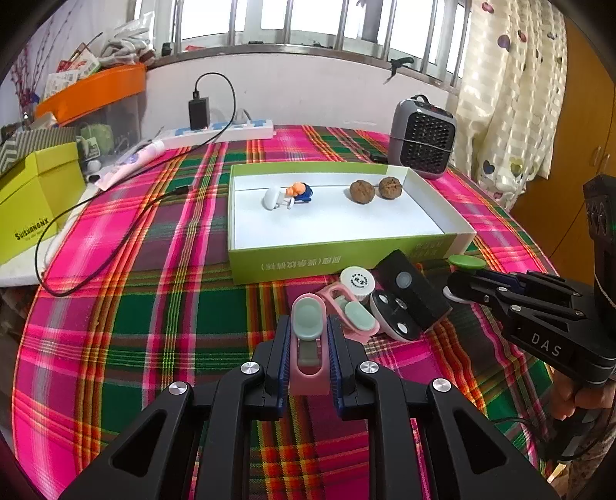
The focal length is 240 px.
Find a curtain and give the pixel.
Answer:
[512, 96]

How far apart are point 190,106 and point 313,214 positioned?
14.12 inches

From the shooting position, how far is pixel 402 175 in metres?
0.305

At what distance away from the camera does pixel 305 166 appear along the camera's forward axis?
0.876ft

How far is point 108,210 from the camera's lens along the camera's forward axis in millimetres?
229

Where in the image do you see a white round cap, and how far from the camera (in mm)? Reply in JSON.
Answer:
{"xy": [357, 283], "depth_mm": 167}

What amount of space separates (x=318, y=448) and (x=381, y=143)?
0.564 metres

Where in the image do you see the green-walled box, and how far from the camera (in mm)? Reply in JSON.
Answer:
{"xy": [308, 265], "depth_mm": 176}

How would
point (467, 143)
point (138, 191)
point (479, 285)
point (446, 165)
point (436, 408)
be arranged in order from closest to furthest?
point (436, 408)
point (479, 285)
point (138, 191)
point (446, 165)
point (467, 143)

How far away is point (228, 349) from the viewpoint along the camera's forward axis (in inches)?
5.55

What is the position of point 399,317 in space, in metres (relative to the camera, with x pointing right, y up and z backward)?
(0.061, -0.037, -0.147)

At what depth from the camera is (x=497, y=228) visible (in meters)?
0.293

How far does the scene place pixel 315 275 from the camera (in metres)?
0.186

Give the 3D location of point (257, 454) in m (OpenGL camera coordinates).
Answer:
(-0.028, -0.107, -0.097)

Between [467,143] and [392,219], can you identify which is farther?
[467,143]

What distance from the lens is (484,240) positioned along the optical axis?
26.1 centimetres

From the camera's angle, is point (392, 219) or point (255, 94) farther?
point (255, 94)

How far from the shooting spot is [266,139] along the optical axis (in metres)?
0.417

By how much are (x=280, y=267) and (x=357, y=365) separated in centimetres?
10.5

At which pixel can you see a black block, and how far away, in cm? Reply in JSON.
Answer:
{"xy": [412, 289], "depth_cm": 16.5}

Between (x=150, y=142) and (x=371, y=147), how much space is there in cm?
47.8
